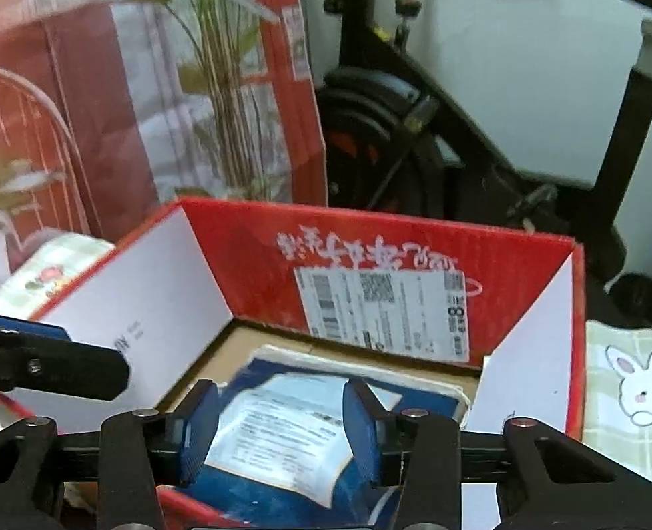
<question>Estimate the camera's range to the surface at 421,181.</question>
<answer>105.0 centimeters</answer>
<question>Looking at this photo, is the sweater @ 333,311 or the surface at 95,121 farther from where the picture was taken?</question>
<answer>I don't see any sweater in this image.</answer>
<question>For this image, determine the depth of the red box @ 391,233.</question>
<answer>33.1 centimeters</answer>
